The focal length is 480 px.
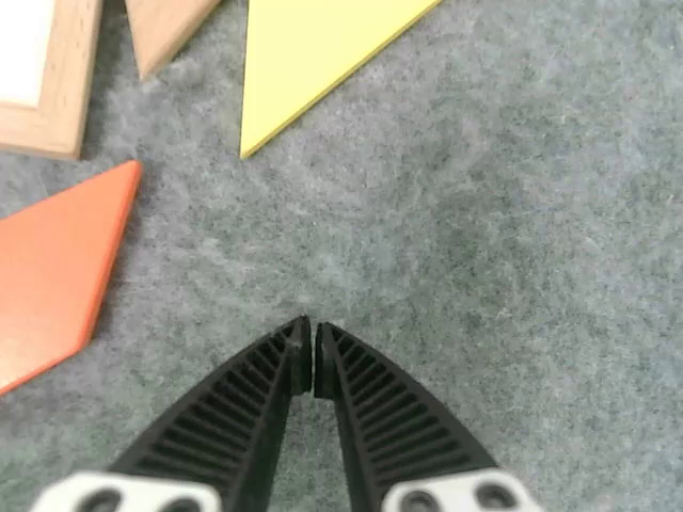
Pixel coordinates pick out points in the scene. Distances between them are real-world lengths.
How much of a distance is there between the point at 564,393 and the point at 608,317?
3.1 cm

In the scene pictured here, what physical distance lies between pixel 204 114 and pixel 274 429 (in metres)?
0.086

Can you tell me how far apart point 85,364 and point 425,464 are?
0.295ft

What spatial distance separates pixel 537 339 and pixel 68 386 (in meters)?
0.138

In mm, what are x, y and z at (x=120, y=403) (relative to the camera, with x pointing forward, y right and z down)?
(124, -60, 38)

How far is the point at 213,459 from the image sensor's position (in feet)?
0.267

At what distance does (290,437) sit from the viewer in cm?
13.4

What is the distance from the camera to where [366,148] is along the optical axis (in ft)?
0.484

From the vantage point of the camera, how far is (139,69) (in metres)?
0.129

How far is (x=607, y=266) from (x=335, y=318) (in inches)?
3.90

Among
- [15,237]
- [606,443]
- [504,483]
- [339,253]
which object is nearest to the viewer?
[504,483]

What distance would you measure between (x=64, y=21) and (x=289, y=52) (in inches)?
2.29

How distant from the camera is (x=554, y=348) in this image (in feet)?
0.527

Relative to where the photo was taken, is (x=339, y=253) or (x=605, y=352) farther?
(x=605, y=352)

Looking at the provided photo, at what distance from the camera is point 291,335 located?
121 millimetres

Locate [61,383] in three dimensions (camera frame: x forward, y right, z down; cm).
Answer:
(12.1, -7.3, 3.2)

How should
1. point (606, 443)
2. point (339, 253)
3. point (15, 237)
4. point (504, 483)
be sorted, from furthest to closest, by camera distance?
point (606, 443)
point (339, 253)
point (15, 237)
point (504, 483)

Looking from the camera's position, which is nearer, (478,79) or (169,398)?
(169,398)

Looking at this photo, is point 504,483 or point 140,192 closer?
point 504,483

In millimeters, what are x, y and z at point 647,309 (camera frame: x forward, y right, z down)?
(172, 105, 19)

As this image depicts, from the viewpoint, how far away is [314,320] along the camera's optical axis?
139 millimetres

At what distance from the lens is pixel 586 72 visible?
6.73 inches

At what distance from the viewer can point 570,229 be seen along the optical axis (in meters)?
0.165
